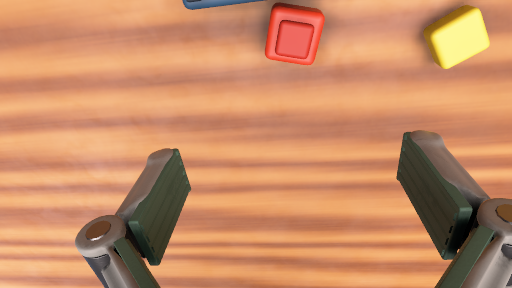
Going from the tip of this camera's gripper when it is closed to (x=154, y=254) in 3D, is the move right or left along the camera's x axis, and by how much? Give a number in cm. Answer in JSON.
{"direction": "left", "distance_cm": 5.1}

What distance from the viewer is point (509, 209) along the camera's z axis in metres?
0.082

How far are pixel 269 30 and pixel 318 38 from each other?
41 millimetres

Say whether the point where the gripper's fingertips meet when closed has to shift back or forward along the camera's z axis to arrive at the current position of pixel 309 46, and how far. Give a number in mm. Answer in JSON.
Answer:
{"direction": "forward", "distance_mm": 104}

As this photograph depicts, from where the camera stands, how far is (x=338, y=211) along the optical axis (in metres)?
0.385

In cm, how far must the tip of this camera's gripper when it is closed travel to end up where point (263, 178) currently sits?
23.0

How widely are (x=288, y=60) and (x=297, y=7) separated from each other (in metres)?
0.042

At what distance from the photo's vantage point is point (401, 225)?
39.2 cm

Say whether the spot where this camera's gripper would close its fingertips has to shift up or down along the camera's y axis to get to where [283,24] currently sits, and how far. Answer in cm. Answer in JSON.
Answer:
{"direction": "up", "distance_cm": 10.0}

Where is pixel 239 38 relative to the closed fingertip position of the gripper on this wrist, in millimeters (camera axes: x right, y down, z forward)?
(-29, -104, 137)

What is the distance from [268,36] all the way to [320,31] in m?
0.042

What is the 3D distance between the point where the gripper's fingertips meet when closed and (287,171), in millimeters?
221

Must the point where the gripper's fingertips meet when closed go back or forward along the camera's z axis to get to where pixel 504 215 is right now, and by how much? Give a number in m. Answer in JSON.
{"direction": "back", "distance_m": 0.055}

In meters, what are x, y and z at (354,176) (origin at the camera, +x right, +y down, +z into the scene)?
(0.116, 0.038, 0.352)

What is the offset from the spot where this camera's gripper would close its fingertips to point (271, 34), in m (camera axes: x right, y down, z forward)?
(-0.002, -0.098, 0.108)

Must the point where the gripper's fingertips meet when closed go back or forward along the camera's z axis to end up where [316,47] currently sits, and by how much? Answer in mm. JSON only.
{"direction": "forward", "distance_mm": 113}

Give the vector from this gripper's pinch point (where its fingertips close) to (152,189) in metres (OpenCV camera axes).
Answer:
(-0.053, 0.009, -0.024)

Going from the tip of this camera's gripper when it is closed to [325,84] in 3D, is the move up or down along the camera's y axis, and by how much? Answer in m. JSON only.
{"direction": "up", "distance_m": 0.066}

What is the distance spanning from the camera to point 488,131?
12.12 inches

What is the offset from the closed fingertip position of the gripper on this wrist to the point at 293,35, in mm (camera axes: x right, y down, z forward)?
(15, -93, 98)
